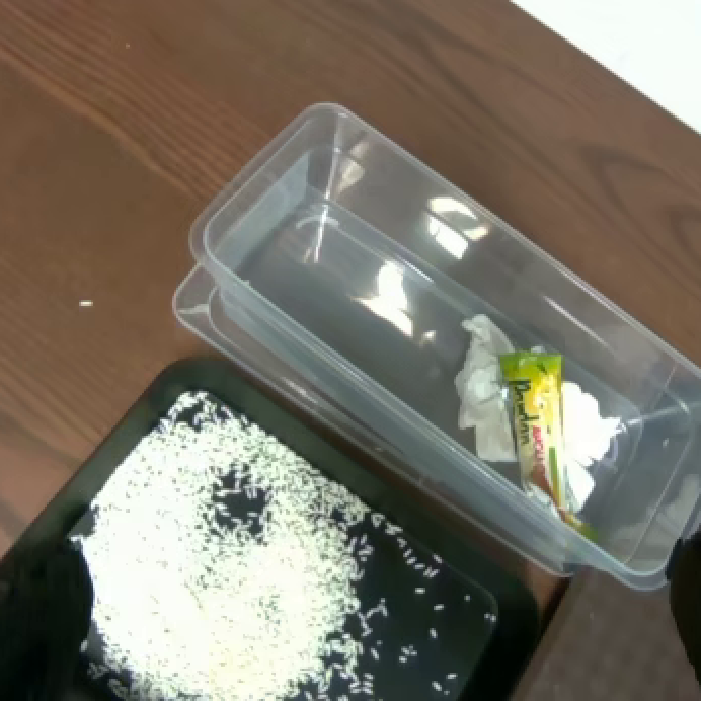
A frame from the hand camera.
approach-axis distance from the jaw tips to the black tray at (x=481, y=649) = 21.1 centimetres
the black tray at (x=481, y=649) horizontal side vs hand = right
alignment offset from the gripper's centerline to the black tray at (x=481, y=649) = right: 6.6 centimetres, then down: 28.2 centimetres
